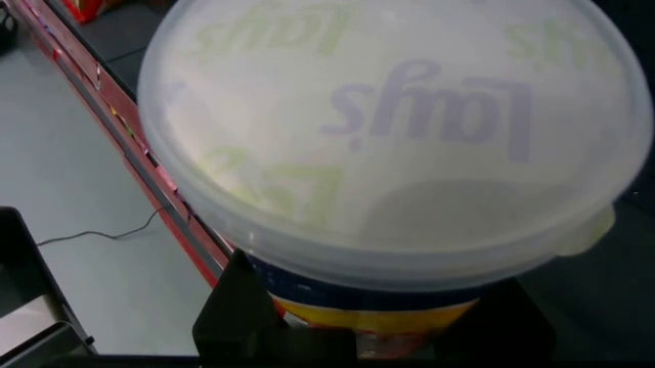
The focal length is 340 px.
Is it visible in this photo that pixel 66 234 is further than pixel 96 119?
No

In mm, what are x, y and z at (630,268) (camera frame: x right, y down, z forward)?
(259, 72, 286)

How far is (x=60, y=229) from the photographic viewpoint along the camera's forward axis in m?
1.345

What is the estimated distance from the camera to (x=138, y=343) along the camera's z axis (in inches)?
43.04

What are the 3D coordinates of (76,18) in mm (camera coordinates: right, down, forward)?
(-460, -304, 615)

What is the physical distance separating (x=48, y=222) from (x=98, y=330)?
557mm

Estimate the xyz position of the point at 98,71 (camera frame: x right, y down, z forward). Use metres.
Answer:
(-0.356, -0.177, 0.523)

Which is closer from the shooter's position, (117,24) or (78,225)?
(117,24)

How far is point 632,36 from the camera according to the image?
0.888 ft

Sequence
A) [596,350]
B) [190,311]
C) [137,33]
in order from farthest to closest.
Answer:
[190,311]
[137,33]
[596,350]

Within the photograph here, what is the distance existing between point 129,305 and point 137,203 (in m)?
0.419

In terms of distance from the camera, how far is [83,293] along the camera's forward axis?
3.922ft

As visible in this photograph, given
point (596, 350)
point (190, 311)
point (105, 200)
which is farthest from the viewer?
point (105, 200)

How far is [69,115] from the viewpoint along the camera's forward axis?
1.701 m

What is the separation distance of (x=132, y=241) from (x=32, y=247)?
898 mm

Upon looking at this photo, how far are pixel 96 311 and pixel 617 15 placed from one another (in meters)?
1.480

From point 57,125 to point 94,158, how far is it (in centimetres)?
35.2

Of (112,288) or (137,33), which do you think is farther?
(112,288)

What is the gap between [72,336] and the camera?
1.352ft

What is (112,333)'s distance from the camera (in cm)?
111.5

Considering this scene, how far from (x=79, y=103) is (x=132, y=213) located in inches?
32.39

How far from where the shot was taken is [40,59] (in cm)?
196.8

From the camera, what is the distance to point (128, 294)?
118.3 centimetres
